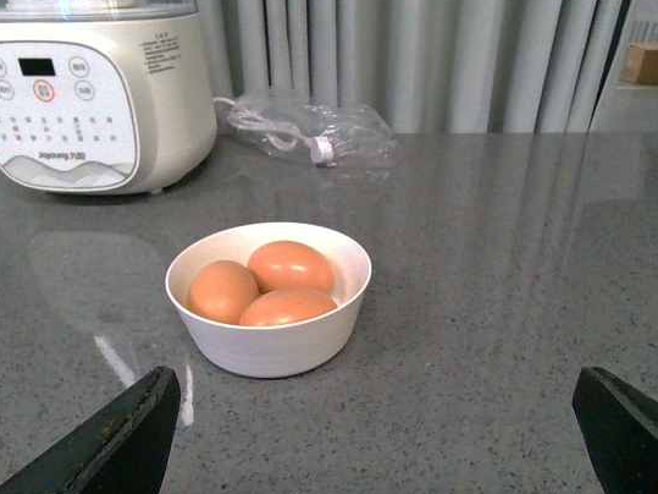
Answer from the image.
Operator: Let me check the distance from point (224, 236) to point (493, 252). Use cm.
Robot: That's roughly 22.0 cm.
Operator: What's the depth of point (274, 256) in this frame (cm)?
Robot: The depth is 31.0 cm.
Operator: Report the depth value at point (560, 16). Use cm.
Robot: The camera is 67.3 cm from point (560, 16).
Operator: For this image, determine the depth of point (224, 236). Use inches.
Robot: The camera is 12.7 in from point (224, 236).
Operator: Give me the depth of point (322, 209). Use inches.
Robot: Point (322, 209) sits about 19.0 in away.
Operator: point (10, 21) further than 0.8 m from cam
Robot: no
